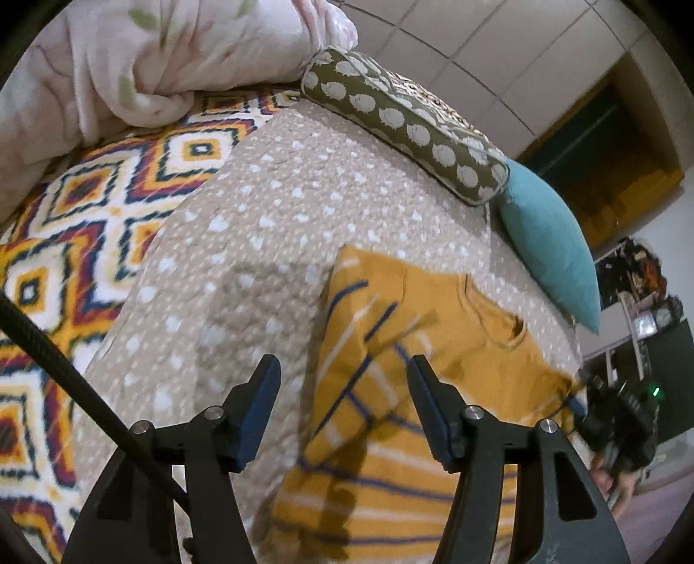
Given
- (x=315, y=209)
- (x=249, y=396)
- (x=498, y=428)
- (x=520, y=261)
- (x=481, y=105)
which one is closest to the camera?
(x=498, y=428)

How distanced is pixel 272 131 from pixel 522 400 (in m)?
0.480

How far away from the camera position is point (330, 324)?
0.605 ft

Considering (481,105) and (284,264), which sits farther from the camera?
(481,105)

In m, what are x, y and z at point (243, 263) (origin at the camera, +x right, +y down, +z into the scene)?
(-0.081, -0.022, 0.202)

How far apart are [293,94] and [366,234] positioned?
0.348 m

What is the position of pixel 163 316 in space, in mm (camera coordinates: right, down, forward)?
(-126, 18, 154)

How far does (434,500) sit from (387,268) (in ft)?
0.686

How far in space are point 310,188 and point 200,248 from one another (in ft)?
0.482

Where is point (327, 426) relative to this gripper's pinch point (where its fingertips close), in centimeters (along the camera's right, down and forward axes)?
(-0.9, 4.0, 0.2)

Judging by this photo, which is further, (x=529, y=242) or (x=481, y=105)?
(x=481, y=105)

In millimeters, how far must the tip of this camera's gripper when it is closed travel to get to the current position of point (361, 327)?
53

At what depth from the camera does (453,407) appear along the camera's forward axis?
78 mm

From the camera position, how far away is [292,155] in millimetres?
295

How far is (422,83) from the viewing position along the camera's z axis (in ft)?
4.589

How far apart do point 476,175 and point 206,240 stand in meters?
0.416

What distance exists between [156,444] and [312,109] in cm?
47.9

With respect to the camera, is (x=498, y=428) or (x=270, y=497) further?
(x=270, y=497)

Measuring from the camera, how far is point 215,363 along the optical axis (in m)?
0.160

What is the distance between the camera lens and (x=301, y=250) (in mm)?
236

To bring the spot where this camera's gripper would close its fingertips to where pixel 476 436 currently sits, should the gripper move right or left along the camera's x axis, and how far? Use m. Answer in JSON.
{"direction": "right", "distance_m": 0.038}

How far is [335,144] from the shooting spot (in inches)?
13.72

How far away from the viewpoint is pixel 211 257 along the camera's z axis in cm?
19.1

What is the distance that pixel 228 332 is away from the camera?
6.84 inches

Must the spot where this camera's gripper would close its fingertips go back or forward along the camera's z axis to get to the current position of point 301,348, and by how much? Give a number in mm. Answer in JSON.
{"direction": "forward", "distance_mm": 65}

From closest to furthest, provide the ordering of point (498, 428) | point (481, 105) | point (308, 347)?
point (498, 428) < point (308, 347) < point (481, 105)

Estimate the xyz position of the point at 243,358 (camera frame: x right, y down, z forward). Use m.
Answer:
(-0.070, 0.047, 0.171)
